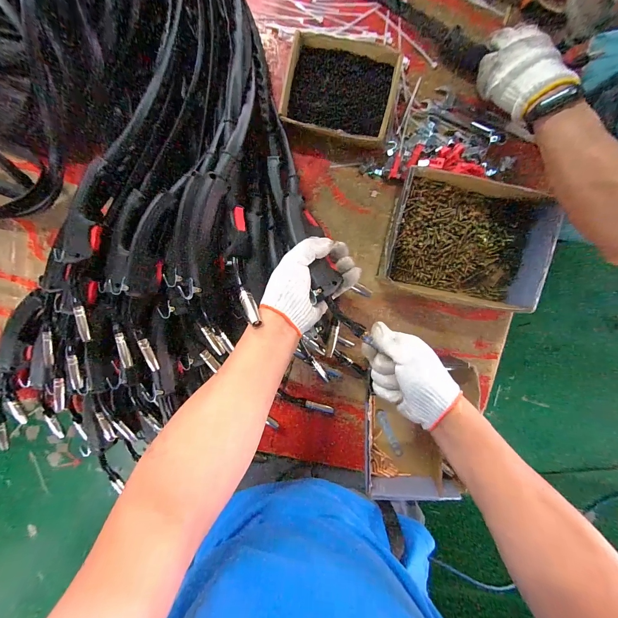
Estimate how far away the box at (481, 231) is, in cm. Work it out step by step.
Opposite edges: (389, 220), (552, 259)
Real size ≈ 27.5 cm
Size in pixels = √((552 − 389)² + (259 − 220)²) = 168 px
Focal length ≈ 300 px
Distance = focal length × real size / size in pixels = 300 × 27.5 / 168 = 49.1 cm
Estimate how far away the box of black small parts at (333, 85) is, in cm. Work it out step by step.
Opposite edges: (282, 85), (396, 104)
Real size ≈ 18.8 cm
Size in pixels = √((396 − 282)² + (104 − 85)²) = 116 px
Distance = focal length × real size / size in pixels = 300 × 18.8 / 116 = 48.6 cm
